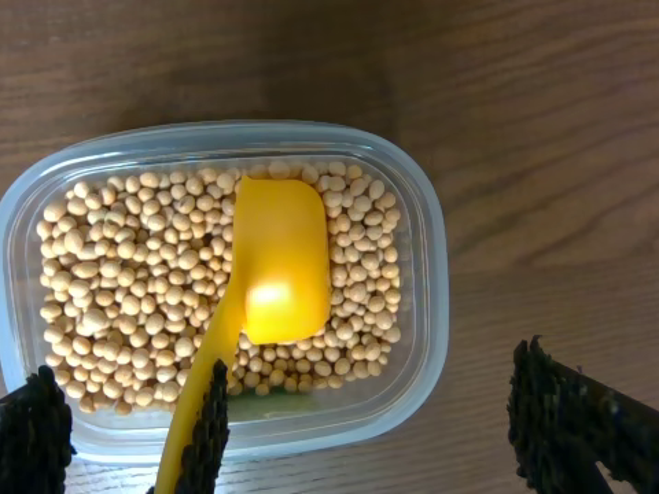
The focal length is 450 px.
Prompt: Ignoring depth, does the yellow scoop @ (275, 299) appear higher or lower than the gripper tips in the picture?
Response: higher

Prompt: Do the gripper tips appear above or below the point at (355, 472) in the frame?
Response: above

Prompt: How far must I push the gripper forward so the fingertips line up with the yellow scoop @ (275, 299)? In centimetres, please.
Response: 5.7

